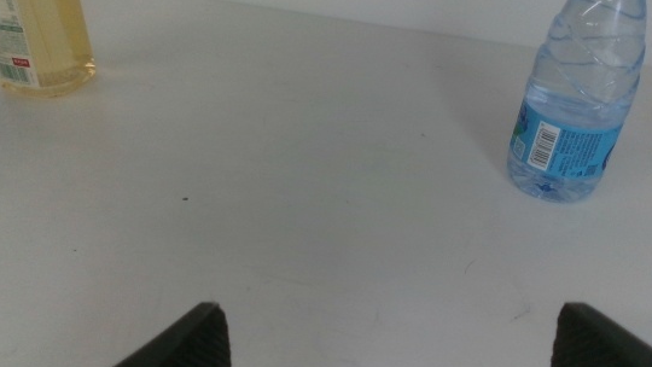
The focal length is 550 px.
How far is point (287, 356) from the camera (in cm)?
26.4
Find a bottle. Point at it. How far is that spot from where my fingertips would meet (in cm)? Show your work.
Where the fingertips would meet: pixel (395, 337), depth: about 11.9 cm
Bottle: pixel (584, 79), depth: about 32.3 cm
Ahead = object depth - fingertip depth = 32.3 - 11.9 = 20.4 cm
Right of the fingertips: about 12.3 cm
Down from the fingertips: about -9.8 cm
Straight-line distance = sqrt(ahead^2 + right^2 + down^2) = sqrt(20.4^2 + 12.3^2 + (-9.8)^2) = 25.8 cm
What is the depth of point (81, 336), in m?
0.26
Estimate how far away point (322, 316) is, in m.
0.28
